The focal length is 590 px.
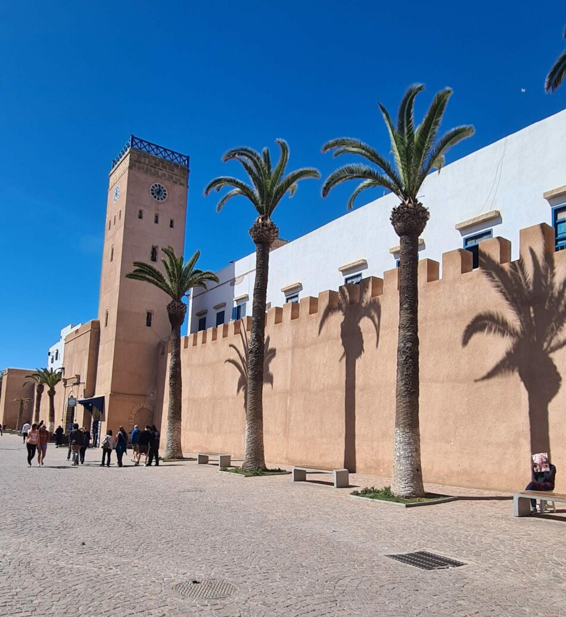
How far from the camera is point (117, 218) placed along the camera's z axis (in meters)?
38.2

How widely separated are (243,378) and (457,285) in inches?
501

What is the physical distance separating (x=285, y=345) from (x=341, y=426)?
4875 mm

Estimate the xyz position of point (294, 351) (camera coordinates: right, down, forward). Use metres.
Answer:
(0.44, 1.65, 22.47)

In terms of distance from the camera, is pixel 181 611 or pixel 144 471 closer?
pixel 181 611

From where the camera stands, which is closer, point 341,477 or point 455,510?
point 455,510

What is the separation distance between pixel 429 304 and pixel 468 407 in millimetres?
3187

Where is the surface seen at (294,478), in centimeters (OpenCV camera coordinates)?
(33, 476, 1652)

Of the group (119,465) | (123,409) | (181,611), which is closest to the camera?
(181,611)

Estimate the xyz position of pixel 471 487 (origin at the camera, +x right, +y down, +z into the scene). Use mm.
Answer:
(4662, 4426, 14555)

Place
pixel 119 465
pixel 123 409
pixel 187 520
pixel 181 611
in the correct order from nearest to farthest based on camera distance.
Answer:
pixel 181 611, pixel 187 520, pixel 119 465, pixel 123 409

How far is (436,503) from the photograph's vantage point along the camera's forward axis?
12.4 meters

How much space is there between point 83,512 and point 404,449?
684 cm

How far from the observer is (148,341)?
121 ft

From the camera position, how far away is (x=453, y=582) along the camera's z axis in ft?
21.2

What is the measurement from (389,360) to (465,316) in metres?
3.09

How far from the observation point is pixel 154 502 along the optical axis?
12.1 meters

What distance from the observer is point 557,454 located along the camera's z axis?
1275 centimetres

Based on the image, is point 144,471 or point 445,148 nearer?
point 445,148

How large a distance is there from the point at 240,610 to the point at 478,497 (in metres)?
9.12

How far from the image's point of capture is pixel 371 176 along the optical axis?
15031mm

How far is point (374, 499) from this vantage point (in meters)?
12.9

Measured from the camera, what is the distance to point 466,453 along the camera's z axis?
14.8m
